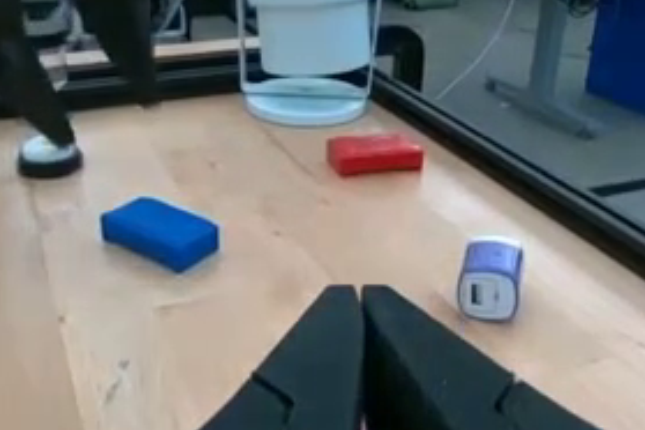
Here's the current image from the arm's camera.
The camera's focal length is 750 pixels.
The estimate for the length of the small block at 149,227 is 6.4 cm.
